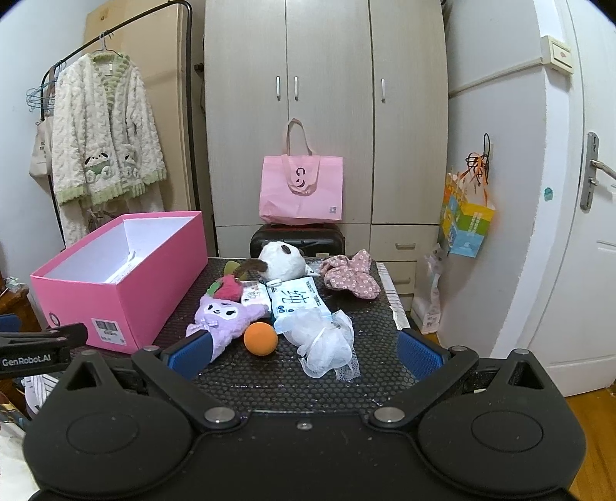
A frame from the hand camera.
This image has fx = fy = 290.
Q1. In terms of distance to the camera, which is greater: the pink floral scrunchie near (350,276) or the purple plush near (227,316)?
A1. the pink floral scrunchie

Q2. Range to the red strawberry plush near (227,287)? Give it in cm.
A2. 40 cm

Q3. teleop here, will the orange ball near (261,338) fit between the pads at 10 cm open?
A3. yes

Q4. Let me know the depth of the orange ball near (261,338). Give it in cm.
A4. 32 cm

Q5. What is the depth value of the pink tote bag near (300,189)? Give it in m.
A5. 1.05 m

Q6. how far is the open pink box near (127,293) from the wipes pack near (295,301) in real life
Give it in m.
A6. 0.23 m

